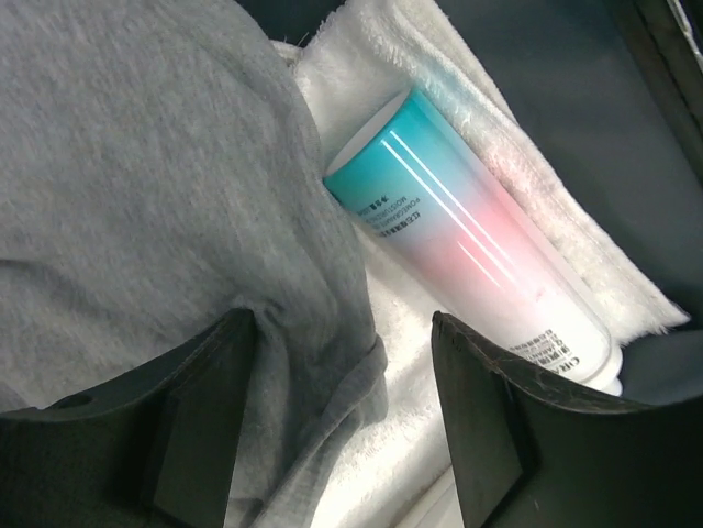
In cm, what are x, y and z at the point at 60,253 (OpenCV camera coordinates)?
(-10.1, -0.4, 14.8)

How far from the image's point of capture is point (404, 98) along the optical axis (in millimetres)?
133

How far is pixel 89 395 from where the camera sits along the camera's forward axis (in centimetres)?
7.7

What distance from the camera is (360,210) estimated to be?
14.2 cm

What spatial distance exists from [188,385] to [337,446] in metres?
0.10

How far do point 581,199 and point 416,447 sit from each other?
0.12 m

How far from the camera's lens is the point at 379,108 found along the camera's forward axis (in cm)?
14.6

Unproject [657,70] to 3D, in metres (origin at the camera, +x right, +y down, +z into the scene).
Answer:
(0.075, -0.048, 0.106)

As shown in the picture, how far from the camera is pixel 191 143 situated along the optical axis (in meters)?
0.14

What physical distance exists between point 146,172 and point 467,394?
116mm

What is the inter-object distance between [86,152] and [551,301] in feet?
0.54

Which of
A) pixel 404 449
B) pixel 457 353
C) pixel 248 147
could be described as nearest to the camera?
pixel 457 353

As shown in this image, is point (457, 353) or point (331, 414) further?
point (331, 414)

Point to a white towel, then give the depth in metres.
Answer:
[412, 374], 0.181 metres

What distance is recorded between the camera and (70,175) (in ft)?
0.45

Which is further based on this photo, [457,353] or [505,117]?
[505,117]

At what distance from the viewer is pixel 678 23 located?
96mm

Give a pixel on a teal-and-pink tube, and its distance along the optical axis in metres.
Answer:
(483,243), 0.144 metres

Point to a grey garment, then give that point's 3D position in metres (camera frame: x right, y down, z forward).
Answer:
[143,198], at (-0.068, -0.022, 0.139)

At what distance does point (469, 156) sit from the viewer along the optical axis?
137 mm
